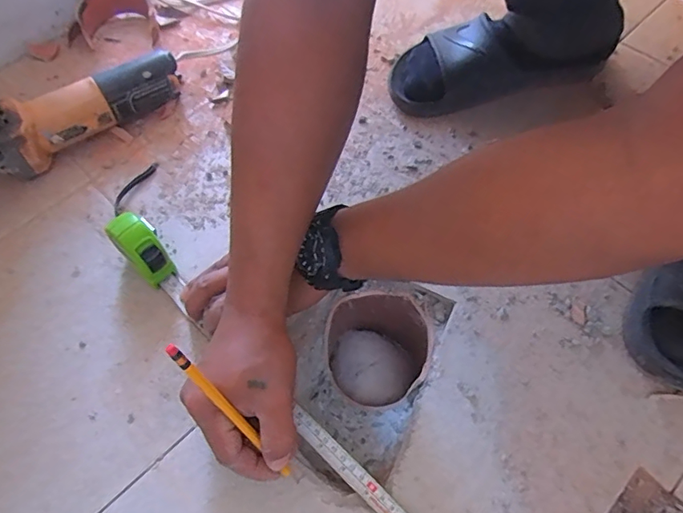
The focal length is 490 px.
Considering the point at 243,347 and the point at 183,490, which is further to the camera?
the point at 183,490

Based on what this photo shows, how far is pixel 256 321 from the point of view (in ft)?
1.167

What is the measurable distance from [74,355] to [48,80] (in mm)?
397

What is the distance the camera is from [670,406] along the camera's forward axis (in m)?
0.433

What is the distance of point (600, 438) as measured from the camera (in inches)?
16.55

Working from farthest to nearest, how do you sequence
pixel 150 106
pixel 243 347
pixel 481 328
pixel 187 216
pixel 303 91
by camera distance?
pixel 150 106
pixel 187 216
pixel 481 328
pixel 243 347
pixel 303 91

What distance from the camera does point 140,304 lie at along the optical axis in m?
0.474

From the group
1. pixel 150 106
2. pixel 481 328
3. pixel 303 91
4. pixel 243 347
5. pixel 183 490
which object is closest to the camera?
pixel 303 91

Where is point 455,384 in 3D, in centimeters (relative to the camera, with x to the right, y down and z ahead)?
(9.8, 11.2, 43.7)

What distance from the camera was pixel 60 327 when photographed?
458 millimetres

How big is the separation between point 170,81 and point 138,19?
202 mm

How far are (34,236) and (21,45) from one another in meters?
0.312

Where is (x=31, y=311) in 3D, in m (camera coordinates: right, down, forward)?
(-0.307, 0.054, 0.467)

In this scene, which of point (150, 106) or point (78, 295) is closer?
point (78, 295)

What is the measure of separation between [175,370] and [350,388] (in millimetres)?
193

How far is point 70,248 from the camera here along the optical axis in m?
0.499

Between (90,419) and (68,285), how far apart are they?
0.463 feet

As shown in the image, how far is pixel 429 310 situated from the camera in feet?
1.597

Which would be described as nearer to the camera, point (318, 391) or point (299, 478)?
point (299, 478)

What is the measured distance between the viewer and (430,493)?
39.7 centimetres

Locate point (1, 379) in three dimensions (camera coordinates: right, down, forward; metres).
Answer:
(-0.314, 0.113, 0.433)

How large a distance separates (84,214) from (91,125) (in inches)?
4.09

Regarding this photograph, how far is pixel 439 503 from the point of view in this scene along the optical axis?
39.4 cm
